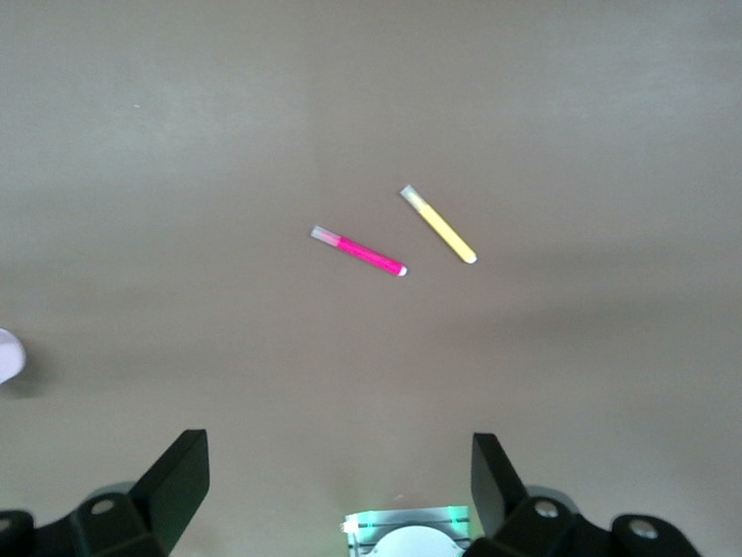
To avoid the pink pen at (343, 244), the gripper should sidestep right.
The correct sideways move for the gripper to avoid the yellow pen at (429, 214) is to the left.
